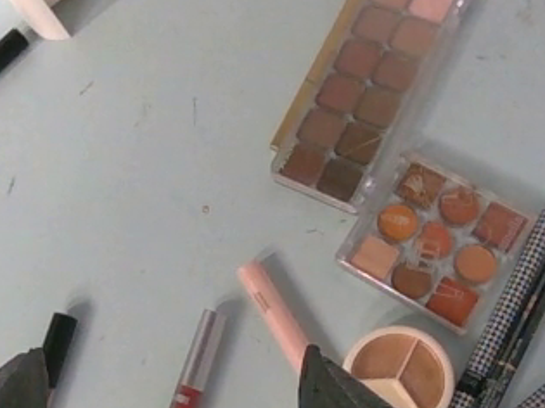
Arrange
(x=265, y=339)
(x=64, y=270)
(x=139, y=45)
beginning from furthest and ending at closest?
1. (x=139, y=45)
2. (x=64, y=270)
3. (x=265, y=339)

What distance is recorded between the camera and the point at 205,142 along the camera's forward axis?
0.406m

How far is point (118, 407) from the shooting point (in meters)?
0.367

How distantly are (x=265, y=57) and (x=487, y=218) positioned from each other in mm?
144

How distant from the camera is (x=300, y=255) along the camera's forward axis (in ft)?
1.247

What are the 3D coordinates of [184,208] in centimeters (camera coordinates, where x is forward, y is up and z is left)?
(39.6, -0.3, 4.8)

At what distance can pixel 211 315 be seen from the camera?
0.365m

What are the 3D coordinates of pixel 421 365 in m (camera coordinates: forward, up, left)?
(0.342, -0.074, -0.066)

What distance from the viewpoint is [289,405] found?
1.170 ft

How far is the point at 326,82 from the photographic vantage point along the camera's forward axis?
403mm

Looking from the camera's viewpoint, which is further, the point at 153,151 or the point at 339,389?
the point at 153,151

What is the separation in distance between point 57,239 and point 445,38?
228 mm

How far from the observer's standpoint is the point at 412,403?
13.31 inches

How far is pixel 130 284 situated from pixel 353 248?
0.382 ft

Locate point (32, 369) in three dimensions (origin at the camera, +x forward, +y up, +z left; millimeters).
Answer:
(128, -30, 43)

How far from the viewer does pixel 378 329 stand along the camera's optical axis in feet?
1.136

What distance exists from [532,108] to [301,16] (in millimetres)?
128

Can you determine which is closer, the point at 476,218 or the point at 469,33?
the point at 476,218

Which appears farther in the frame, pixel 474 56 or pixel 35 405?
pixel 474 56

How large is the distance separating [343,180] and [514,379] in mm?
123

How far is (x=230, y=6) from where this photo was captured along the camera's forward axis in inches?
16.95

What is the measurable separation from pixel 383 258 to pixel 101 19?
21.6 cm

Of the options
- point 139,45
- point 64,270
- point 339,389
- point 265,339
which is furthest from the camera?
point 139,45
